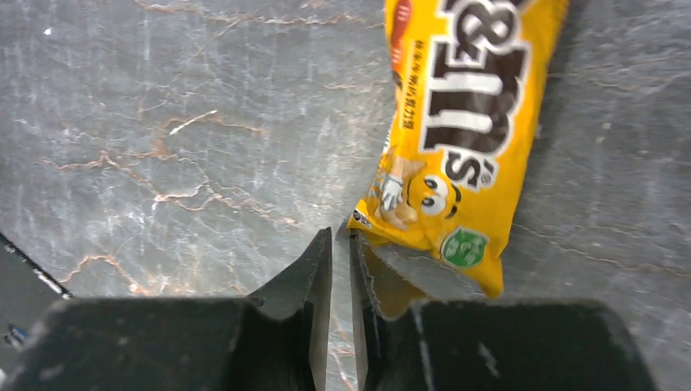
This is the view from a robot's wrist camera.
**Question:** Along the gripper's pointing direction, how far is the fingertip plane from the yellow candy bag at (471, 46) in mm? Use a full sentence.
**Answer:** The gripper's remaining advance to be level with the yellow candy bag at (471, 46) is 11 mm.

